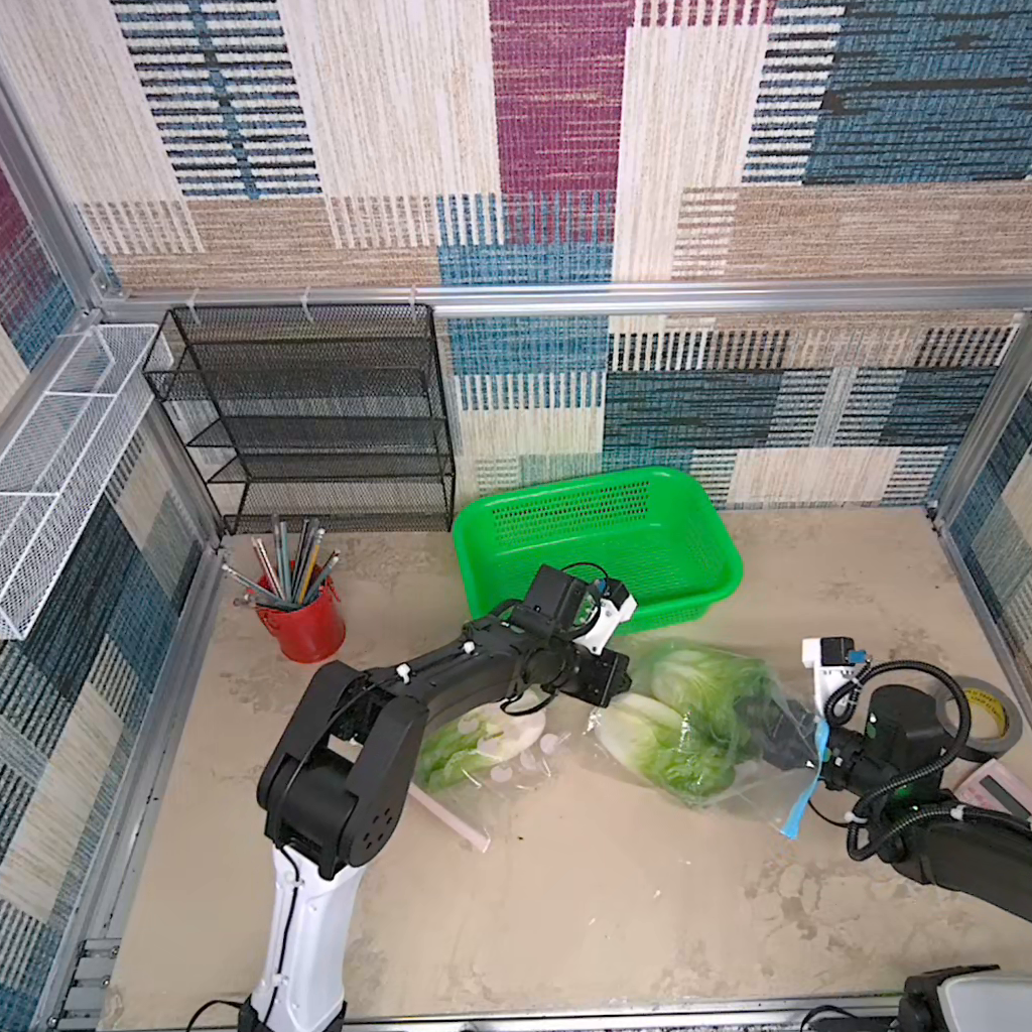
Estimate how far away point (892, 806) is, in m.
0.71
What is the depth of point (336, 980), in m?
0.65
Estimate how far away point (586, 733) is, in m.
0.93
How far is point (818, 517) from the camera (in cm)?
122.4
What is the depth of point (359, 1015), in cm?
79.2
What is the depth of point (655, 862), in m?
0.88
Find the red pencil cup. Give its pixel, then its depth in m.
(311, 632), 1.060 m
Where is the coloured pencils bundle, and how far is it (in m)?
(304, 576), 1.024 m
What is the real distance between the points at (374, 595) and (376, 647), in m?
0.10
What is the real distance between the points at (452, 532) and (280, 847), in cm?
59.3
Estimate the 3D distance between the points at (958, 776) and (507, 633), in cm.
60.4
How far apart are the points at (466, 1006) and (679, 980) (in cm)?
22.5
